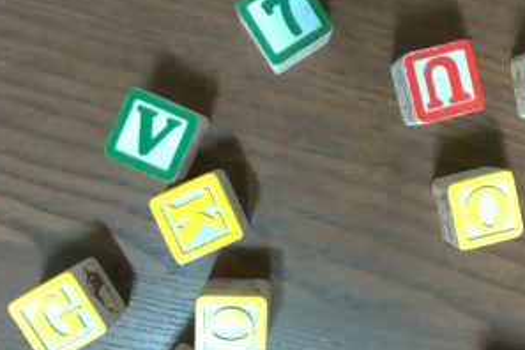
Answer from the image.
The physical width of the yellow cube @ 197,211 comes out to 3.4 centimeters.
The physical width of the green cube @ 158,131 comes out to 3.2 centimeters.
The distance separating the yellow-topped end cube @ 476,193 and the yellow cube @ 197,211 is roughly 11.8 centimeters.
